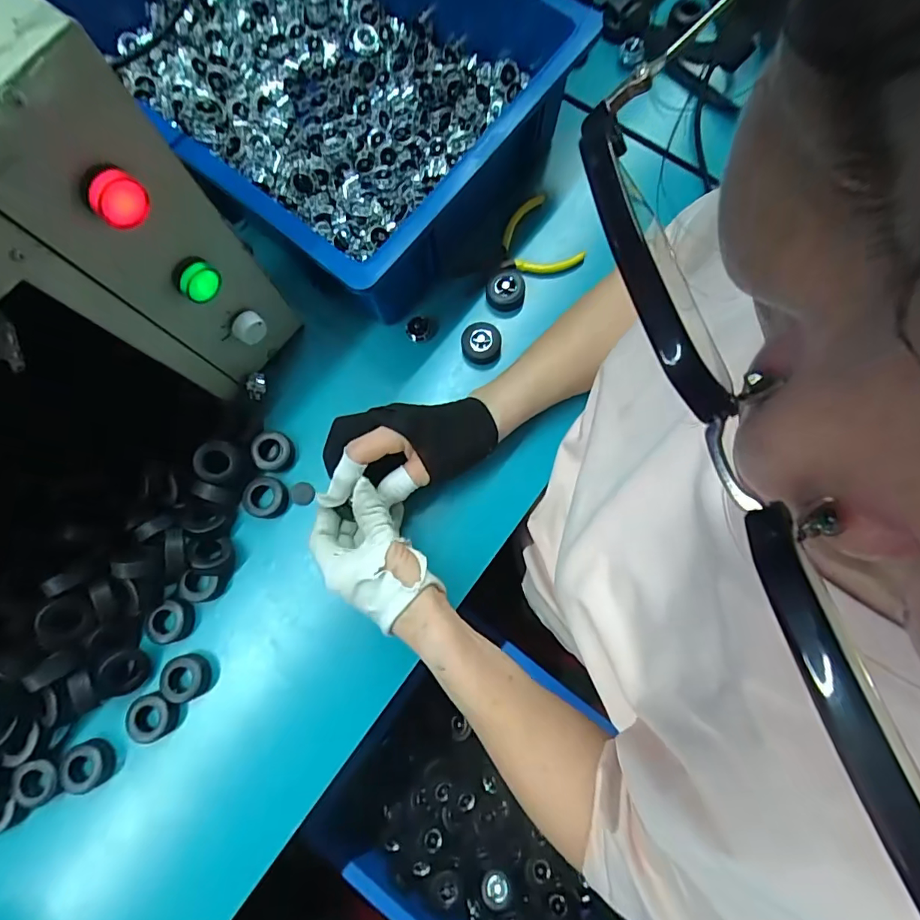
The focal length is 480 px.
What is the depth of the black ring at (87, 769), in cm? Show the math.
Edges: (59, 766), (116, 766)
Real span ≈ 4.7 cm
Span in the image = 116 - 59 = 57 px
Depth = focal length × real span / span in the image = 480 × 4.7 / 57 = 39.6 cm
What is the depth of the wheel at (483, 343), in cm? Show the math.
Edges: (481, 322), (481, 365)
Real span ≈ 4.1 cm
Span in the image = 365 - 322 = 43 px
Depth = focal length × real span / span in the image = 480 × 4.1 / 43 = 45.8 cm
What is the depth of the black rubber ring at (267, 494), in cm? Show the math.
Edges: (241, 498), (288, 498)
Real span ≈ 4.2 cm
Span in the image = 288 - 241 = 47 px
Depth = focal length × real span / span in the image = 480 × 4.2 / 47 = 42.9 cm
